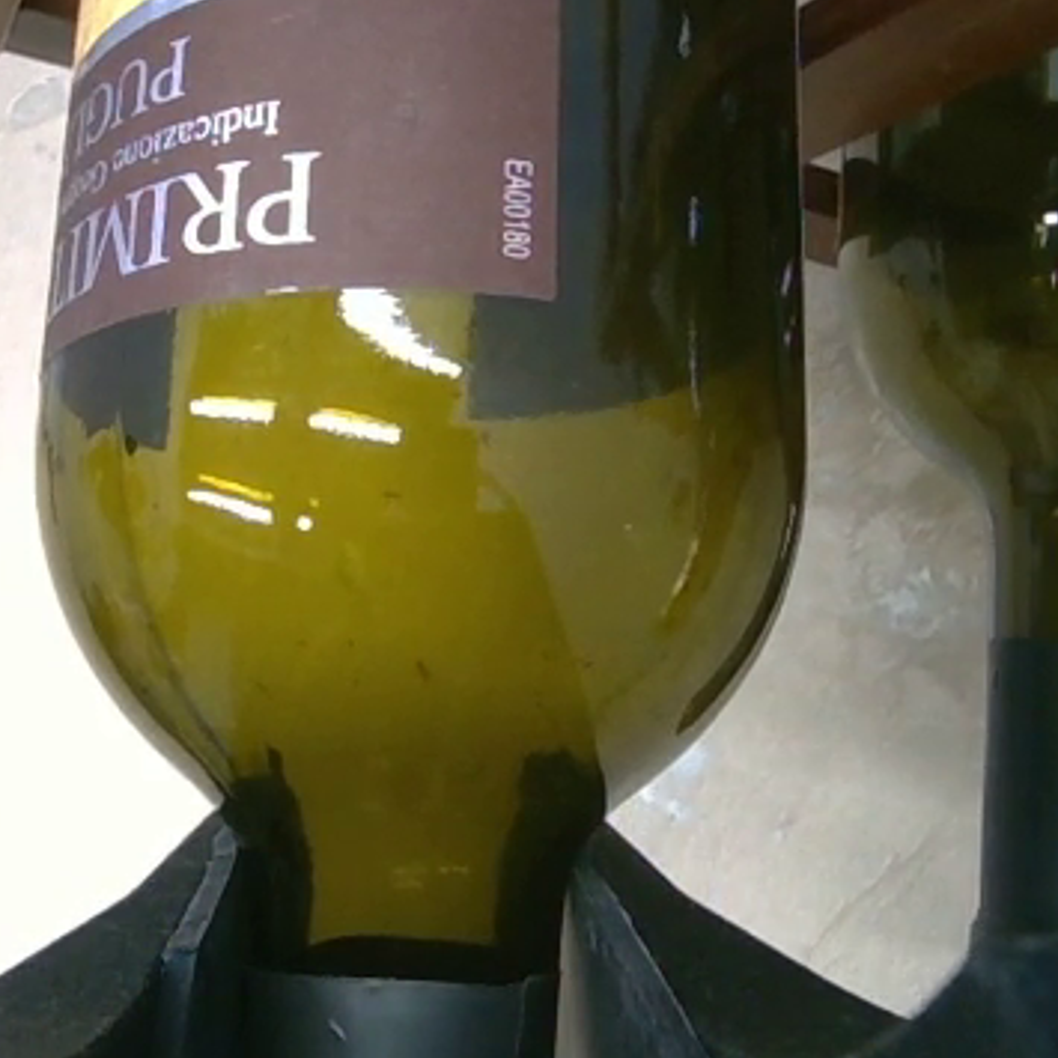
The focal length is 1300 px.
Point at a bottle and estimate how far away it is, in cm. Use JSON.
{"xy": [418, 433], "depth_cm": 9.5}
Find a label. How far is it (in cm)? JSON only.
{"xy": [314, 129], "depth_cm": 9.8}
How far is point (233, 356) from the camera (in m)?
0.10
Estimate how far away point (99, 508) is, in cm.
10.5
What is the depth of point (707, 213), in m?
0.10
